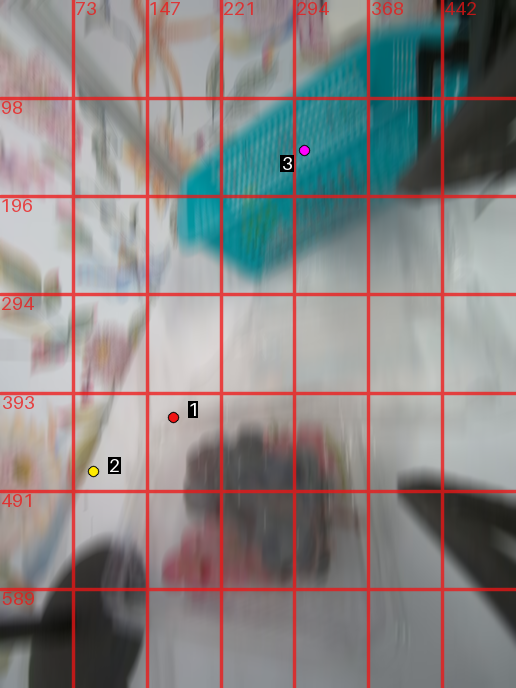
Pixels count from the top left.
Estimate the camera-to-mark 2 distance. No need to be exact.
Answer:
roughly 0.36 meters
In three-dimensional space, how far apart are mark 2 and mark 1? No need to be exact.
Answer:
roughly 0.12 meters
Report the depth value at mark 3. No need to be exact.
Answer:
roughly 0.47 meters
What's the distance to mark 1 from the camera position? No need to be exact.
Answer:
roughly 0.34 meters
